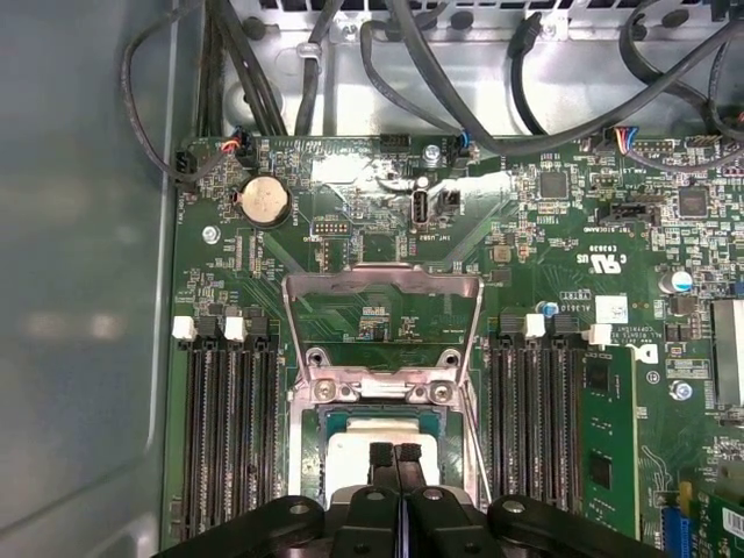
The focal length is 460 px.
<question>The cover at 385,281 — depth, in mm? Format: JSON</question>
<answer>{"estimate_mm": 191}</answer>
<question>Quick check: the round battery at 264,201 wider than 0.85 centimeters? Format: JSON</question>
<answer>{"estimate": true}</answer>
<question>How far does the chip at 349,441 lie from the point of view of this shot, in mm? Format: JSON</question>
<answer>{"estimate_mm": 180}</answer>
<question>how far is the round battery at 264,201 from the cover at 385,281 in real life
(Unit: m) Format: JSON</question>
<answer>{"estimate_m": 0.060}</answer>
